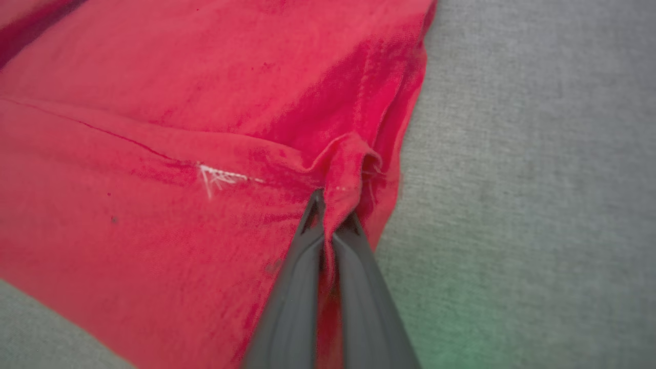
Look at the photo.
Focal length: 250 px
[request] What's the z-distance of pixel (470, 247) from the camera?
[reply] About 8.9 centimetres.
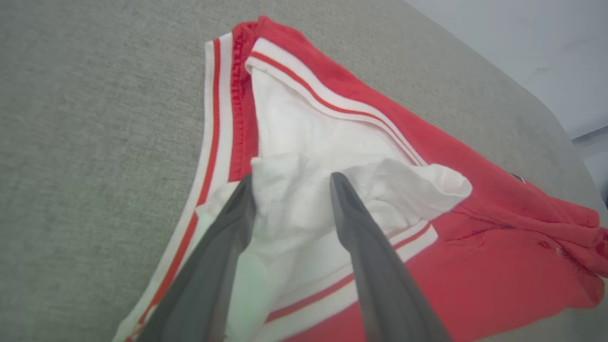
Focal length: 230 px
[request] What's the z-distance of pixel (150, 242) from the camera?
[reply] About 9.8 centimetres.
